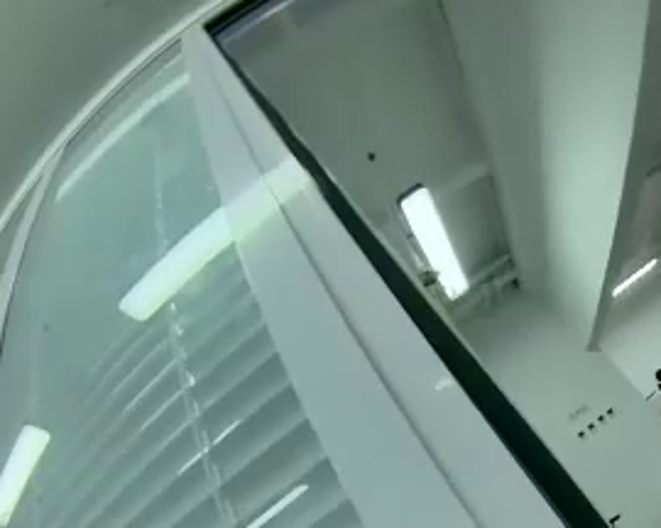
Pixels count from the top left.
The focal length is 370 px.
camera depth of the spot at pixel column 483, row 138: 9 feet
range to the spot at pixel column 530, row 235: 10 feet
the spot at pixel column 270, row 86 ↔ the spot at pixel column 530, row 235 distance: 8 feet
